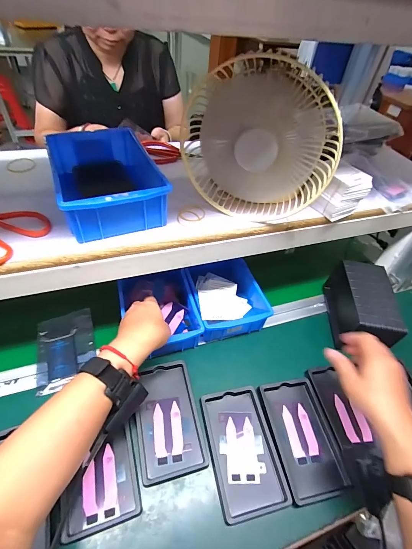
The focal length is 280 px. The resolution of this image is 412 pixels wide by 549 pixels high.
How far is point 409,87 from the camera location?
6.886ft

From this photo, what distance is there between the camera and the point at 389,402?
341 millimetres

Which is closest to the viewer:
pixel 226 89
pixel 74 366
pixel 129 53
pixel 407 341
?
pixel 226 89

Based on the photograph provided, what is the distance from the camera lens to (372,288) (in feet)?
1.748

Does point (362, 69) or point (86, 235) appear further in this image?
point (362, 69)

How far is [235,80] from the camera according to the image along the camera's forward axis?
33.7 cm

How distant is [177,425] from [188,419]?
1.9cm

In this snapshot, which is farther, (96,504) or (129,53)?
(129,53)

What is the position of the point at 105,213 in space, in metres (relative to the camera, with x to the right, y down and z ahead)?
(-0.121, -0.073, 0.339)

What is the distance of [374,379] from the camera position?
14.10 inches

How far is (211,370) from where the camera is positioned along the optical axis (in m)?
0.499

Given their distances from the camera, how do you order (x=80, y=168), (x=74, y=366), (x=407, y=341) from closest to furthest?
(x=80, y=168)
(x=74, y=366)
(x=407, y=341)

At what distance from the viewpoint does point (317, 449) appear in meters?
0.424

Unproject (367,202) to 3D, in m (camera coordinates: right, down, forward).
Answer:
(0.278, -0.124, 0.485)

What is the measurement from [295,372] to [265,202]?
0.315m

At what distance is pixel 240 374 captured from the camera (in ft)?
1.677

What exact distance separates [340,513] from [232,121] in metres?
0.547

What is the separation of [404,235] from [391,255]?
0.170 ft

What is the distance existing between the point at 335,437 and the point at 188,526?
243mm

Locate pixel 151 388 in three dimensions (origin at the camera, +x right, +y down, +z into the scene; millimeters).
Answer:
(-90, 188, 463)

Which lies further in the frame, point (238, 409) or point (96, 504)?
point (238, 409)

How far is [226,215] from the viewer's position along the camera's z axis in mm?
424

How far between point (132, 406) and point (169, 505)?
0.436 ft
